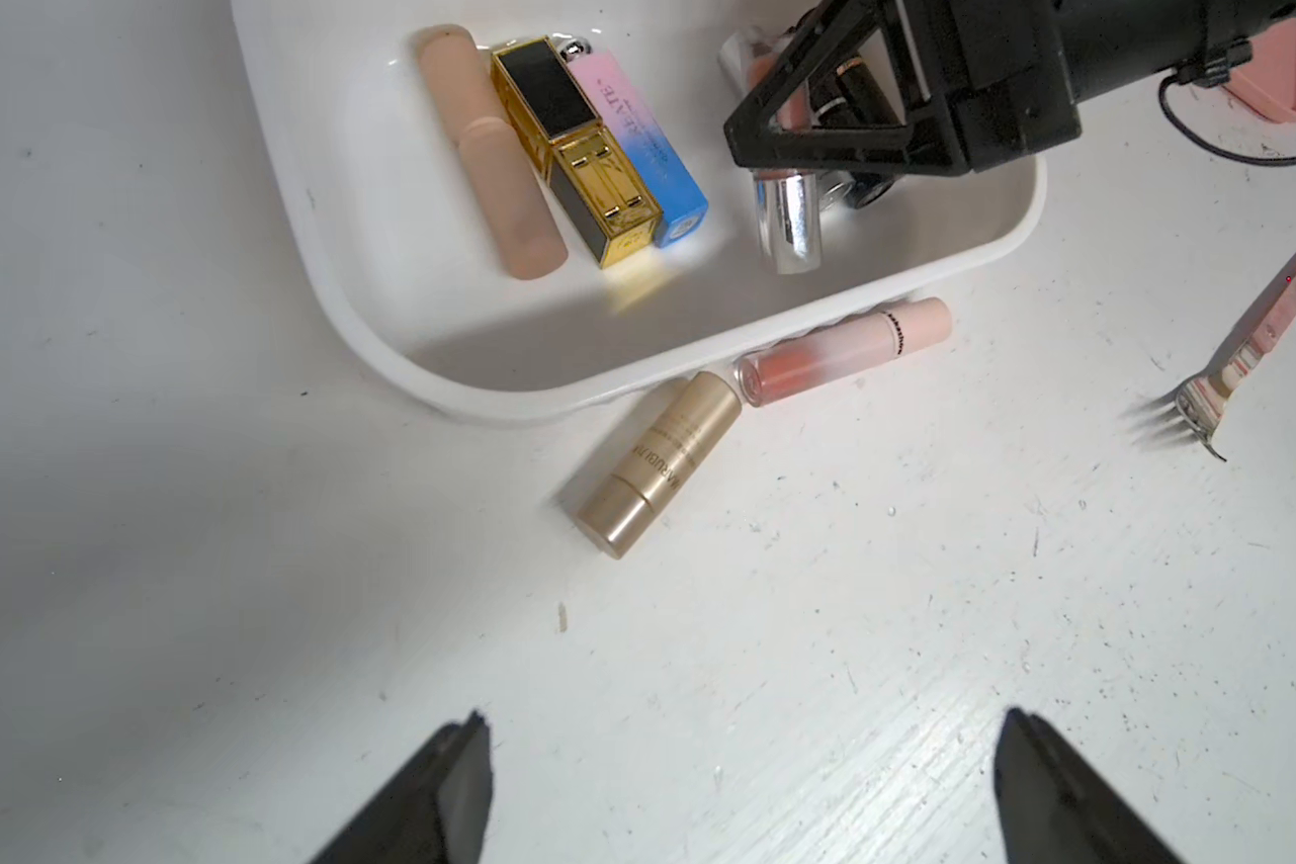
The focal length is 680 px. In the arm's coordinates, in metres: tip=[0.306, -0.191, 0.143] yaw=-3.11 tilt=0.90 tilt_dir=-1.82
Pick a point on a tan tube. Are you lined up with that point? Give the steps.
Tan tube: pixel (497, 165)
Going straight down, the gripper lands at: (603, 695)
Error right in the image ≈ -0.051 m
Error up in the image ≈ 0.157 m
Image right, in the arm's axes = (cos(yaw), sin(yaw)) = (cos(-3.11), sin(-3.11)) = (-1.000, -0.032)
Image up, in the arm's axes = (-sin(yaw), cos(yaw)) = (0.032, -1.000)
Move = error right * image right + error up * image up = -0.051 * (-1.000, -0.032) + 0.157 * (0.032, -1.000) = (0.056, -0.155) m
Target = tip + move = (0.306, -0.191) + (0.056, -0.155) = (0.362, -0.346) m
Length of the move = sqrt(0.056^2 + (-0.155)^2) = 0.165 m
Lined up (within 0.02 m)? 0.165 >= 0.02, so no
